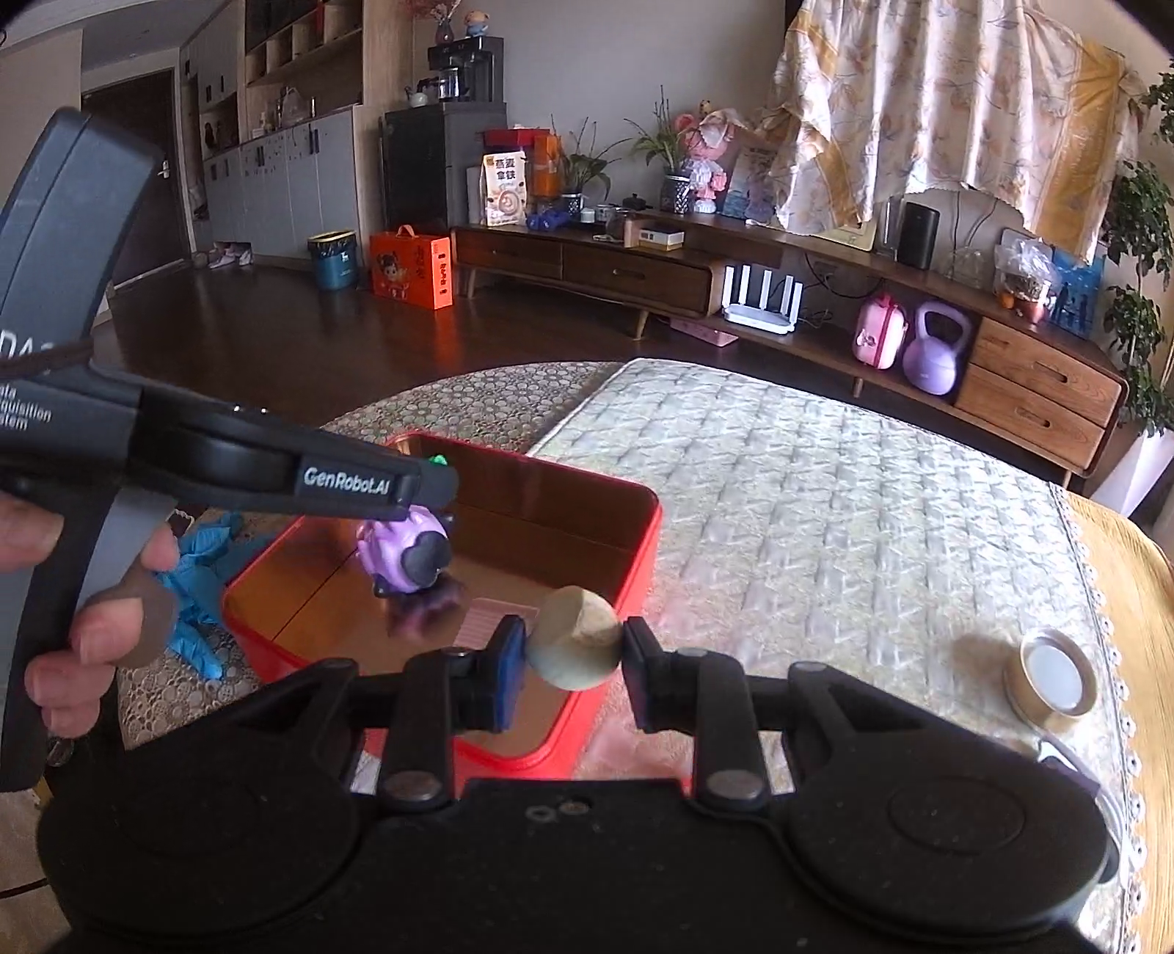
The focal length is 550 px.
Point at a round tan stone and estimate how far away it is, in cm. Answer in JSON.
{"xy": [575, 637], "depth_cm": 12.3}
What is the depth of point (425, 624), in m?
0.30
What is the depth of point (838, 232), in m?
1.45
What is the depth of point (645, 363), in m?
0.57
